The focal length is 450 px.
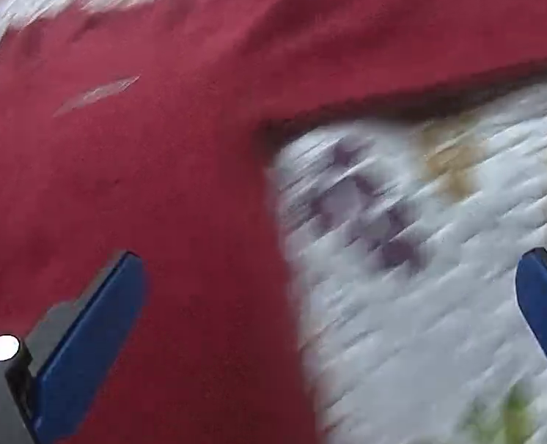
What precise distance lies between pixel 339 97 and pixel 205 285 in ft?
0.46

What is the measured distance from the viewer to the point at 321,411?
232 mm

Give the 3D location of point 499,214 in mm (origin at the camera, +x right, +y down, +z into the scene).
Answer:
(124, -1, 228)

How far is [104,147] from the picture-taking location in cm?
32.8

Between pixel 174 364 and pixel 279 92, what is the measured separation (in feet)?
0.60

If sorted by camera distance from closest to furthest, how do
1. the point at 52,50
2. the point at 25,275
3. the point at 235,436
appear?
the point at 235,436 → the point at 25,275 → the point at 52,50

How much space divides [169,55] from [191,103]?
2.59 inches

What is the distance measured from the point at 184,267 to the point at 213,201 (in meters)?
0.04

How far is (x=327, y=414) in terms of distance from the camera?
0.23m

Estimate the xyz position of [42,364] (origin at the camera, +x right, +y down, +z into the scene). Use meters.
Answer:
(-0.047, 0.031, 0.080)

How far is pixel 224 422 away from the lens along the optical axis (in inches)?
9.64

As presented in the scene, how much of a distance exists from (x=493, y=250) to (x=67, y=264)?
28.2cm

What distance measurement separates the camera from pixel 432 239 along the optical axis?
238 mm

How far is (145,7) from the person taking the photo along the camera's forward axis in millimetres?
378

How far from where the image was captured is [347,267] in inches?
9.21

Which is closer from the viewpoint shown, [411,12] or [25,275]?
[411,12]

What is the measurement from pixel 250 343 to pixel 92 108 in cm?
23.3

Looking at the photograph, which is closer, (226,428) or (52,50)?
(226,428)

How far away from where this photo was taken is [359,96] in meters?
0.26

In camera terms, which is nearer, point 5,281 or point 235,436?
point 235,436

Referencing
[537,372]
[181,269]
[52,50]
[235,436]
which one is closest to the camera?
[537,372]

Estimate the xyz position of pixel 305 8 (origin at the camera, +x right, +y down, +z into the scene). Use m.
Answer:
(0.020, -0.149, 0.290)

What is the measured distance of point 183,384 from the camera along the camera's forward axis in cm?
25.7
